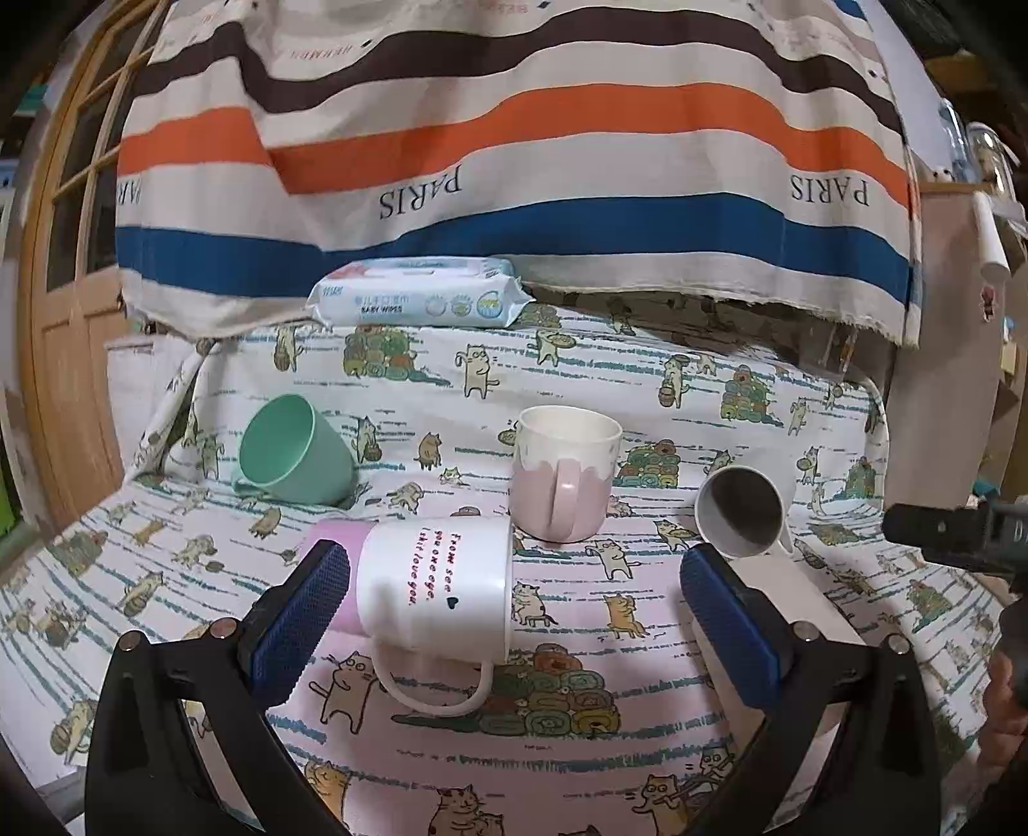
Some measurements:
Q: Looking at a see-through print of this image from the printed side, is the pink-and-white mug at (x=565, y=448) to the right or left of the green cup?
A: right
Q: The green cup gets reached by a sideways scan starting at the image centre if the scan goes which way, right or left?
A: left
